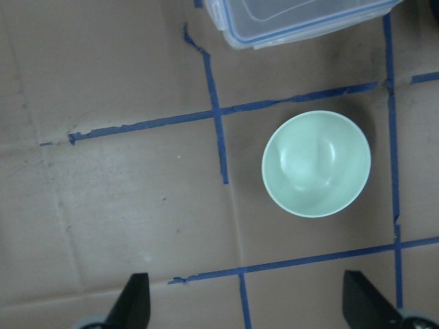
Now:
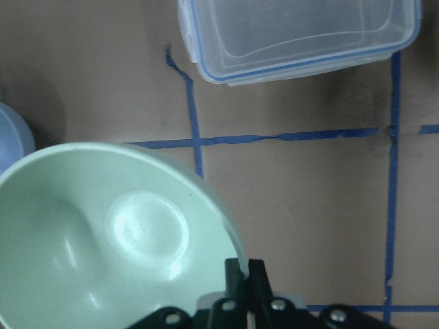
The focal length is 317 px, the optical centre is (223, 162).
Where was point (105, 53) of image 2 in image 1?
[123, 35]
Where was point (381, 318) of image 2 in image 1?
[394, 256]
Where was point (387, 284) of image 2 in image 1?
[395, 223]
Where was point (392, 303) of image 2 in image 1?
[401, 241]
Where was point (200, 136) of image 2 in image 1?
[220, 107]
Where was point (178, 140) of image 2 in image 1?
[199, 112]
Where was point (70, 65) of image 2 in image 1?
[88, 49]
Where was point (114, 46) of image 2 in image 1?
[131, 27]
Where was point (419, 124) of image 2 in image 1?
[410, 75]
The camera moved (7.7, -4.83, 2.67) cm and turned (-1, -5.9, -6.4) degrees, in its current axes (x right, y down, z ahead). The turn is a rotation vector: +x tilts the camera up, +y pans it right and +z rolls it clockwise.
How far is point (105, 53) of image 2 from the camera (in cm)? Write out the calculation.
In image 1: (123, 35)
Lens distortion: small
Without the rotation = (123, 35) rotated by (1, 5.9, 6.4) degrees = (172, 23)
Disparity in x = 172 − 105 = 67 px
Pixels from centre = 172 − 223 = -51 px
Depth = (focal length × move right − pixels from centre × move ahead) ÷ disparity = (317 × 7.7 − (-51) × 2.67) ÷ 67 = (2440.9 − (-136.17)) ÷ 67 = 2577.07 ÷ 67 = 38.5 cm
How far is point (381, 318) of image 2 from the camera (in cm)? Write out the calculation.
In image 1: (394, 256)
Lens distortion: small
Without the rotation = (394, 256) rotated by (1, 5.9, 6.4) degrees = (425, 277)
Disparity in x = 425 − 381 = 44 px
Pixels from centre = 425 − 223 = 202 px
Depth = (focal length × move right − pixels from centre × move ahead) ÷ disparity = (317 × 7.7 − 202 × 2.67) ÷ 44 = (2440.9 − 539.34) ÷ 44 = 1901.56 ÷ 44 = 43.2 cm
